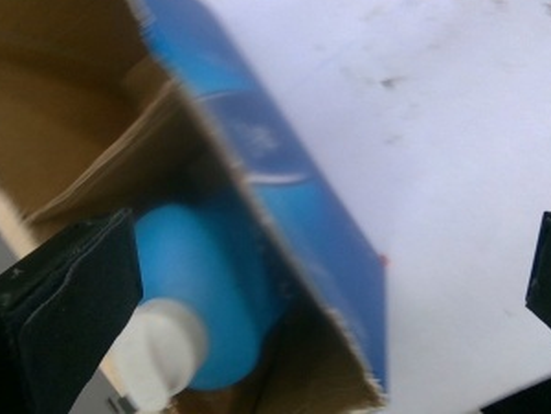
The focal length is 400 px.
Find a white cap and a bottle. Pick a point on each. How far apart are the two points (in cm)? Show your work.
White cap: pixel (160, 345), depth ≈ 13.2 cm
Bottle: pixel (188, 345), depth ≈ 13.6 cm
Gap across the image ≈ 0.8 cm
Depth gap = 13.6 - 13.2 = 0.4 cm
Total distance = √(gap across the image² + depth gap²) = √(0.8² + 0.4²) = 0.9 cm
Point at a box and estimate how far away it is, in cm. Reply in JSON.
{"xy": [72, 116], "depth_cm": 24.6}
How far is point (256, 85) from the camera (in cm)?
28.4
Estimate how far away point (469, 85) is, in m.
0.28
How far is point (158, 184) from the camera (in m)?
0.28
